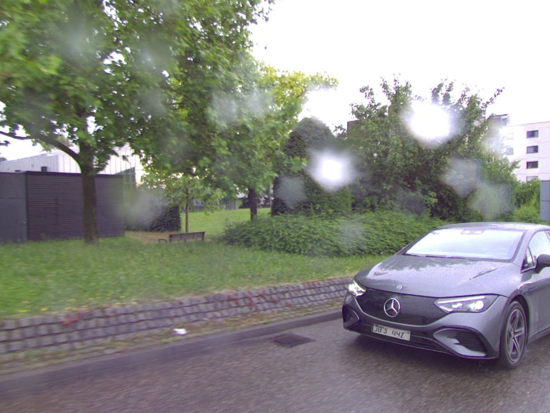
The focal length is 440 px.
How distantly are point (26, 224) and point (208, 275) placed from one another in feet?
54.5

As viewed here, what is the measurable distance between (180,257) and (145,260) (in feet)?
4.34

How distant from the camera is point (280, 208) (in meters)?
11.8

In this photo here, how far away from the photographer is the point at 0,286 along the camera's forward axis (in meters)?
5.10

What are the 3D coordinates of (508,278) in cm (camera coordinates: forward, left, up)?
(473, -244, -73)

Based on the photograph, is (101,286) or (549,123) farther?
(549,123)

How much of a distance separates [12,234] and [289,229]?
49.7 feet

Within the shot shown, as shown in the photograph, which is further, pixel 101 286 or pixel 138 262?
pixel 138 262

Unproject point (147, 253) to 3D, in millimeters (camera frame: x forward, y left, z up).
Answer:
(8007, 2382, -854)

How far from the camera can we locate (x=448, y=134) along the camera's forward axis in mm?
15452

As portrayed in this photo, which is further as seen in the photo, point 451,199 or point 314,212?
point 451,199

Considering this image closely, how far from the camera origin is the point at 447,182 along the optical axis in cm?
1427

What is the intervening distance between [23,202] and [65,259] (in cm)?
1508

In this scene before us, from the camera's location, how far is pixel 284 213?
10.9m

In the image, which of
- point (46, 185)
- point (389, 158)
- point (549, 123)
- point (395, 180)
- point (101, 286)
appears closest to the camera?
point (101, 286)

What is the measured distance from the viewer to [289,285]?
7.12m

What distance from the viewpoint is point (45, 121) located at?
826cm

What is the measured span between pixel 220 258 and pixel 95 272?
8.77 feet

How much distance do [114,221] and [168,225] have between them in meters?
4.16

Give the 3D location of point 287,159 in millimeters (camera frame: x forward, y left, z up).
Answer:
(10325, -287, 1068)

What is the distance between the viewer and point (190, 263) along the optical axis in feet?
25.4

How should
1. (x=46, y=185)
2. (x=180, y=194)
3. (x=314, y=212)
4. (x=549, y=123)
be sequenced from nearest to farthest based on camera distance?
(x=314, y=212)
(x=46, y=185)
(x=180, y=194)
(x=549, y=123)

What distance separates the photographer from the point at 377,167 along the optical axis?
1349 centimetres
